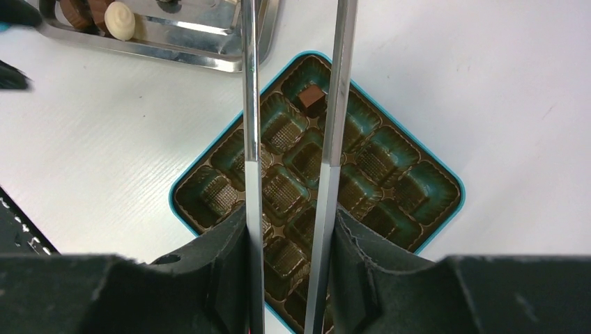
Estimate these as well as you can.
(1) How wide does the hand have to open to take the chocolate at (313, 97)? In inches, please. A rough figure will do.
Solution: 1 in
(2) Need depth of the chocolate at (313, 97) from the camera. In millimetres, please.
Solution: 264 mm
